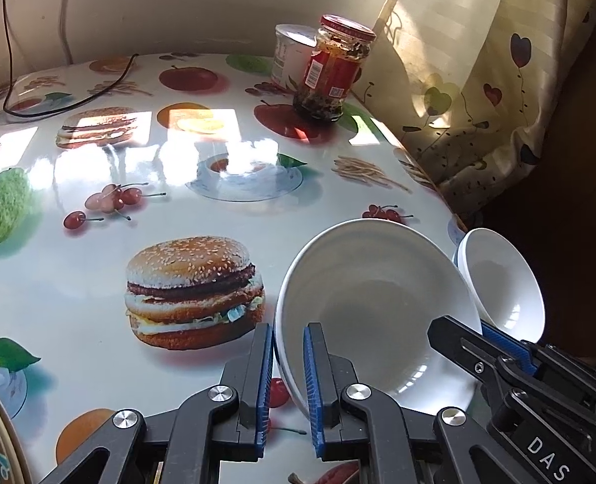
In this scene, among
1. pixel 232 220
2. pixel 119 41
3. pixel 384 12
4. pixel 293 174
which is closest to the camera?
pixel 232 220

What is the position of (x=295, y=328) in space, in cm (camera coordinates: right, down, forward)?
(-0.1, 3.8, 13.2)

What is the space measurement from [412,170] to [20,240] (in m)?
0.423

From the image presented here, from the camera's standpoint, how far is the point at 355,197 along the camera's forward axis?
30.4 cm

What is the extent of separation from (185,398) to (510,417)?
0.533ft

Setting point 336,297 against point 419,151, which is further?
point 419,151

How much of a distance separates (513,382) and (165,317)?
0.626ft

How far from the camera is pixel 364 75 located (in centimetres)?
49.5

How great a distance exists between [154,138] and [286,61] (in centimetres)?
21.7

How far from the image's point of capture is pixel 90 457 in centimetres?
4.5

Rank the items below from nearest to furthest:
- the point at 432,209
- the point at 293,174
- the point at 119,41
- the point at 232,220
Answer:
the point at 232,220 < the point at 293,174 < the point at 432,209 < the point at 119,41

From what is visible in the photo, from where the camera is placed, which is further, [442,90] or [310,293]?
[442,90]

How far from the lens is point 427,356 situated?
153mm

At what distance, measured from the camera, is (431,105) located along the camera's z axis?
459 mm

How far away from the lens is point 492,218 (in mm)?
855

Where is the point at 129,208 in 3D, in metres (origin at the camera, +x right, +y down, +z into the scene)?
(-0.132, -0.028, 0.217)

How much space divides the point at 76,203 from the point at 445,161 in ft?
1.868

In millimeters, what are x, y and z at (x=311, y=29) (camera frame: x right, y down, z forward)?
(24, -333, 401)

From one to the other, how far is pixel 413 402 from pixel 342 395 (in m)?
0.091

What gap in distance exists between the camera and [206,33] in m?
0.428

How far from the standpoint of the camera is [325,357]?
0.095 meters

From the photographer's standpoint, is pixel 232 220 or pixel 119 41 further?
pixel 119 41

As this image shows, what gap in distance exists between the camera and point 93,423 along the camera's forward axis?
124 millimetres
